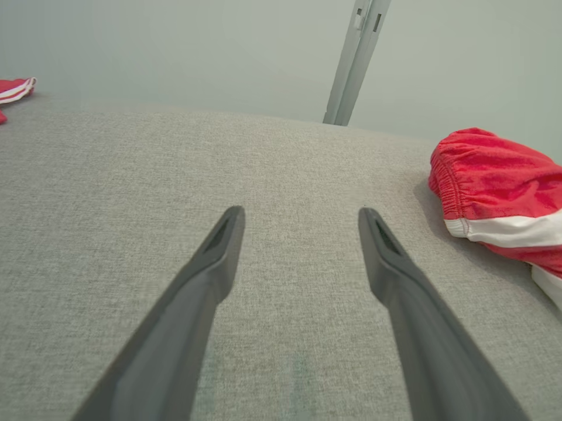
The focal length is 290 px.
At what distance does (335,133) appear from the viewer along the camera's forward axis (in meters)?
0.392

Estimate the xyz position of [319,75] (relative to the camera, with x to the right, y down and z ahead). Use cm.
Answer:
(8.8, -31.1, 63.8)

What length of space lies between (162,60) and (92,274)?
56.4 centimetres

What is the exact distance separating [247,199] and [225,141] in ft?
0.330

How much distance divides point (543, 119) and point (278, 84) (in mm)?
768

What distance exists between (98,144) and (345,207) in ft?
0.765

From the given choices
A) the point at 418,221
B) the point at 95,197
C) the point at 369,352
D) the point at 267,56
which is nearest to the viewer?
the point at 369,352

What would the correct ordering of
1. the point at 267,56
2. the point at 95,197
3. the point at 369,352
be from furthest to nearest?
the point at 267,56
the point at 95,197
the point at 369,352

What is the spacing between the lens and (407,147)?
39.3 centimetres

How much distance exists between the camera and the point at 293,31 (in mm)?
575

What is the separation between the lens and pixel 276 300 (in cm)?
17.6

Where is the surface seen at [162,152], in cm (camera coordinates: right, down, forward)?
(-11.1, -5.4, 26.8)

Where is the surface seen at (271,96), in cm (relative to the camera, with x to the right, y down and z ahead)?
(-2.2, -26.9, 66.0)

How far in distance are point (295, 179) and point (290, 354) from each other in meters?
0.158

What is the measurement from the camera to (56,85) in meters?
0.593

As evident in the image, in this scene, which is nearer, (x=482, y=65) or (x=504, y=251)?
(x=504, y=251)

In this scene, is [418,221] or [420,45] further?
[420,45]

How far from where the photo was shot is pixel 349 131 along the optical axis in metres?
0.410

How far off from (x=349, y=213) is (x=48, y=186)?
0.774 ft

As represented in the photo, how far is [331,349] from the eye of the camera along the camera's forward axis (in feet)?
0.529

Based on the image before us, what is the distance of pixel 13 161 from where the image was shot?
22.8 cm

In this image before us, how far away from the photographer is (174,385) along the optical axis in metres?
0.059
